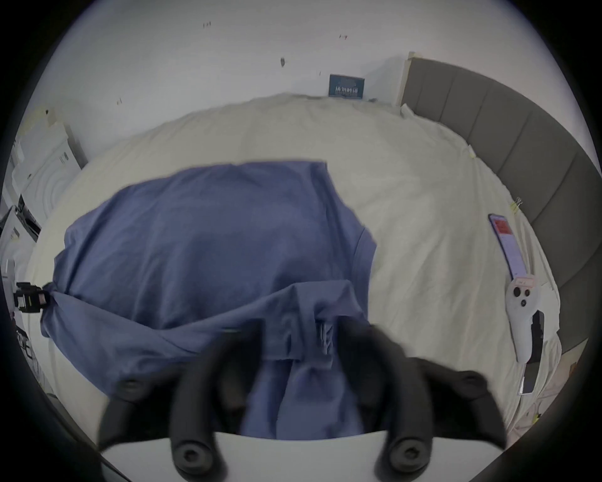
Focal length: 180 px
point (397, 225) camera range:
19.6 cm.
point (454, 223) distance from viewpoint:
19.7 cm.
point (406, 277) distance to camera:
16.4 cm.
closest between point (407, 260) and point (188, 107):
Point (407, 260).
